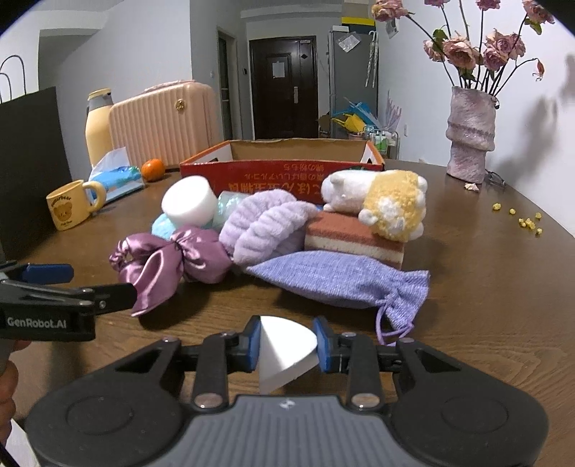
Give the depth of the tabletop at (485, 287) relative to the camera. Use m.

0.229 metres

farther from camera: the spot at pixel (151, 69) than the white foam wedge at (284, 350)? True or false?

true

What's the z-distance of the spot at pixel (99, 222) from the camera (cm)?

41.5 centimetres

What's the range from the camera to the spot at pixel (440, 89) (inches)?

39.6 inches

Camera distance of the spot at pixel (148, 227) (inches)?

14.7 inches

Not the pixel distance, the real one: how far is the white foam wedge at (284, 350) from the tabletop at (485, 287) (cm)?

24.1 centimetres

